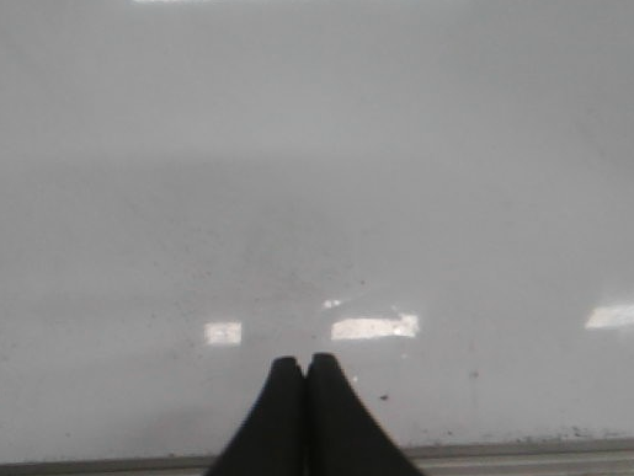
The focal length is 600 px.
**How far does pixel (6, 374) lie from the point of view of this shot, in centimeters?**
approximately 15.1 centimeters

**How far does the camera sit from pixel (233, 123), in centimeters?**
approximately 15.9 centimeters

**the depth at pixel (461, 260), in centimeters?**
approximately 16.0 centimeters

